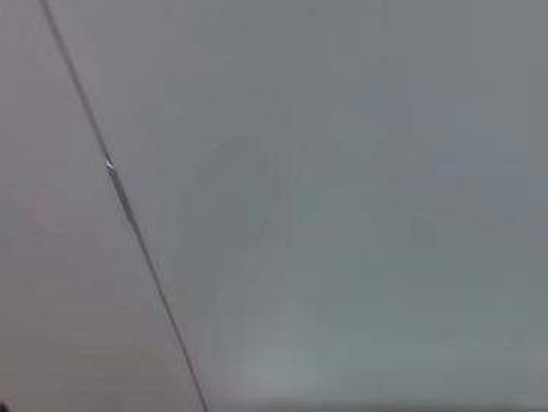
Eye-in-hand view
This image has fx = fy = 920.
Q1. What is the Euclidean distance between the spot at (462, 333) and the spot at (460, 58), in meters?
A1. 0.196 m

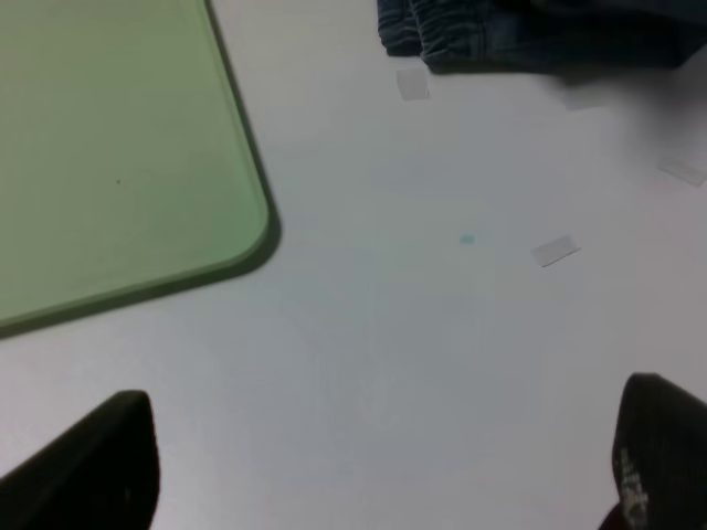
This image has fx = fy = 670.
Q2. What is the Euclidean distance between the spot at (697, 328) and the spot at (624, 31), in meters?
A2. 0.209 m

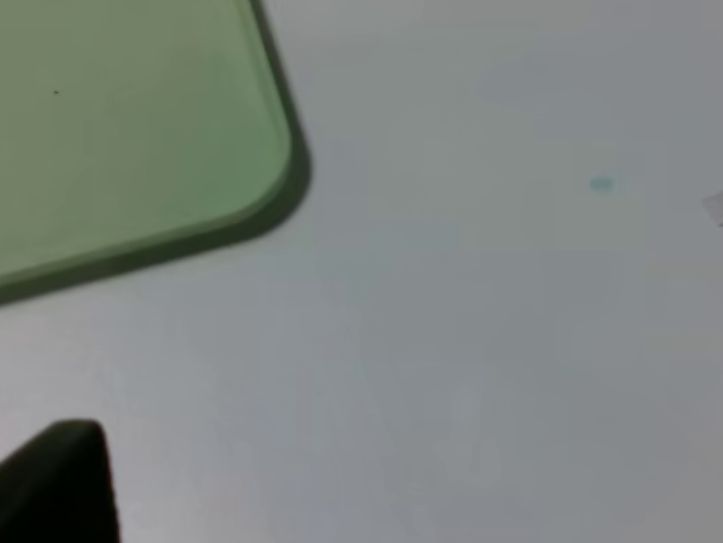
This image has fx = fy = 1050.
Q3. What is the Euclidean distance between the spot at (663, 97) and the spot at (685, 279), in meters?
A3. 0.080 m

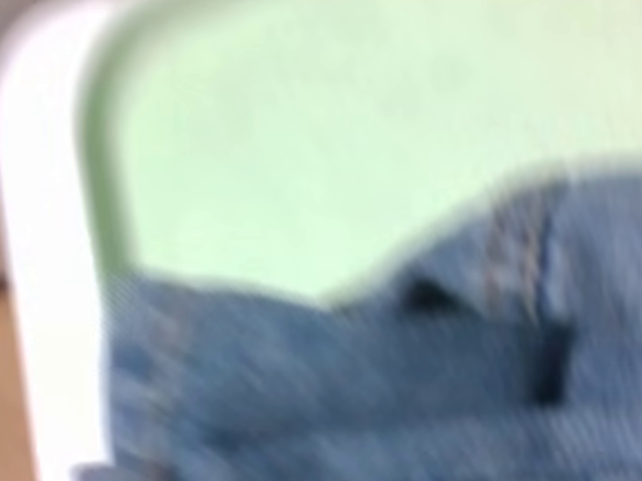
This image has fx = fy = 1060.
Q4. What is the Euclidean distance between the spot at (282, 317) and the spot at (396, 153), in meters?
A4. 0.071 m

